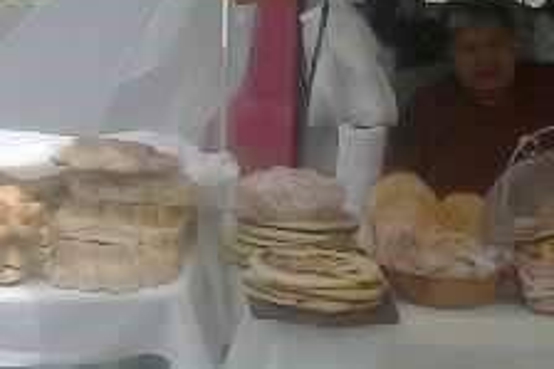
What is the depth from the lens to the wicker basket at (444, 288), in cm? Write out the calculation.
Edges: (391, 287), (499, 292)
True size parallel to the image plane ≈ 24.4 cm
Apparent size = √((499 − 391)² + (292 − 287)²) = 108 px
Focal length ≈ 1420 px
Distance = focal length × true size ÷ apparent size = 1420 × 24.4 ÷ 108 = 320.8 cm
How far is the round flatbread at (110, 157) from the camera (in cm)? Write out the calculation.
Edges: (56, 156), (180, 163)
True size parallel to the image plane ≈ 31.2 cm
Apparent size = √((180 − 56)² + (163 − 156)²) = 124 px
Distance = focal length × true size ÷ apparent size = 1420 × 31.2 ÷ 124 = 357.3 cm
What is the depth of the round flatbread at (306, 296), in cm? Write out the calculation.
Edges: (243, 291), (387, 290)
True size parallel to the image plane ≈ 31.1 cm
Apparent size = √((387 − 243)² + (291 − 290)²) = 144 px
Distance = focal length × true size ÷ apparent size = 1420 × 31.1 ÷ 144 = 306.7 cm
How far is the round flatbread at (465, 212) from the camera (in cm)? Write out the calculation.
Edges: (438, 211), (487, 211)
True size parallel to the image plane ≈ 12.0 cm
Apparent size = 487 − 438 = 49 px
Distance = focal length × true size ÷ apparent size = 1420 × 12.0 ÷ 49 = 347.8 cm
